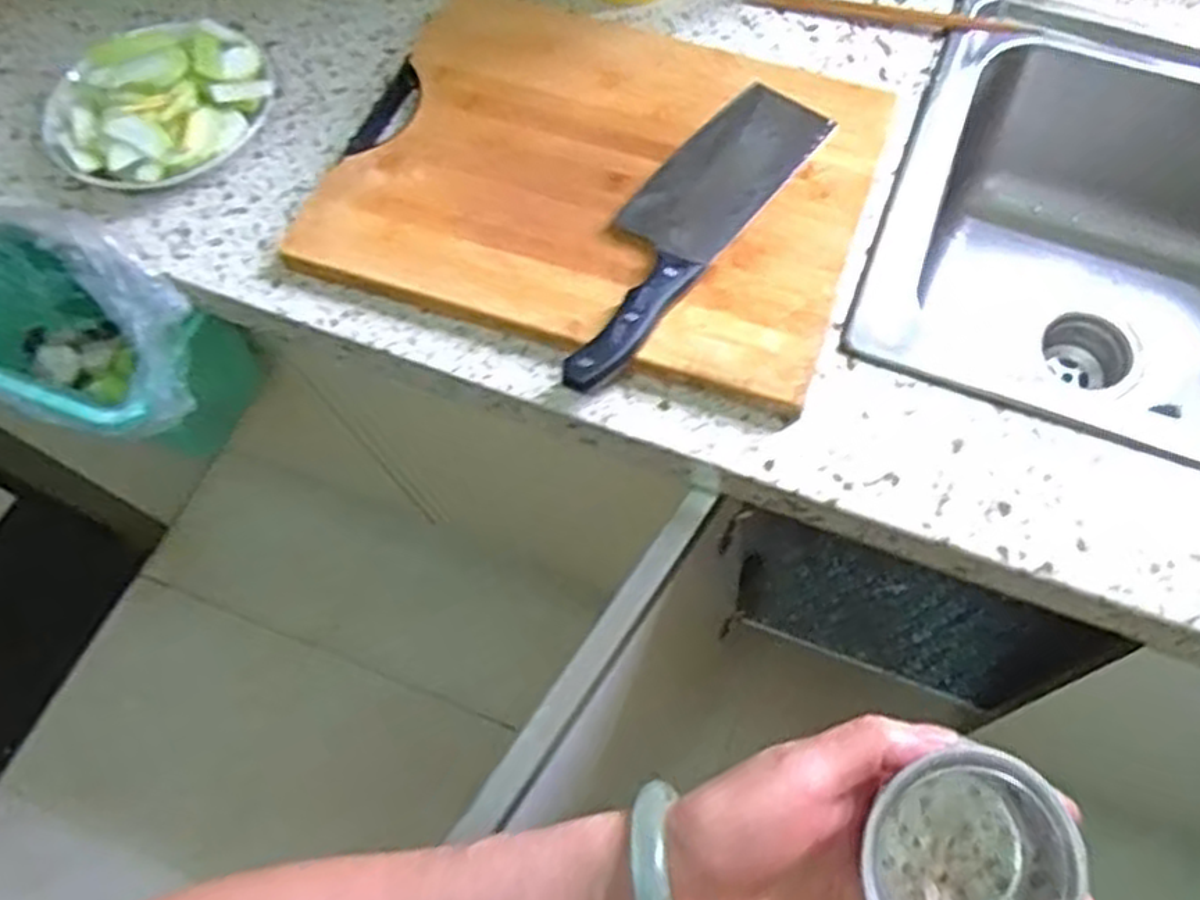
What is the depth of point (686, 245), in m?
0.67
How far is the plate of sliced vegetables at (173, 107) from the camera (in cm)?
73.5
